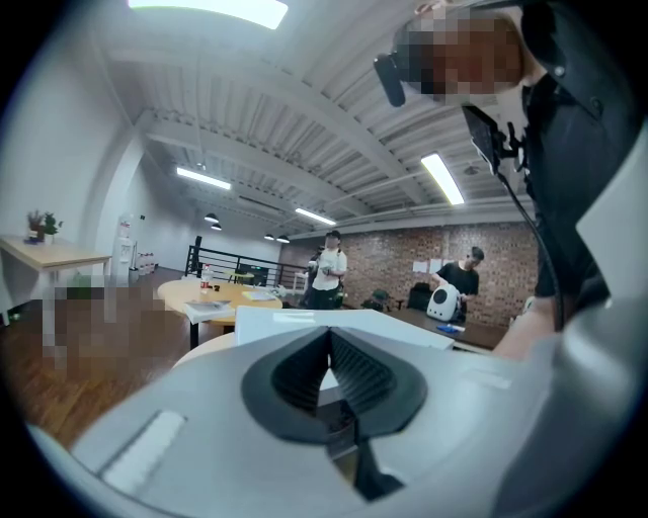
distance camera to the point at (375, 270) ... 151 in
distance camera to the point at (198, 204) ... 150 in
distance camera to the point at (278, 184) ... 142 in
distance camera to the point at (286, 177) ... 105 in
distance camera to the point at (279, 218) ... 197 in
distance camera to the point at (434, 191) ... 101 in
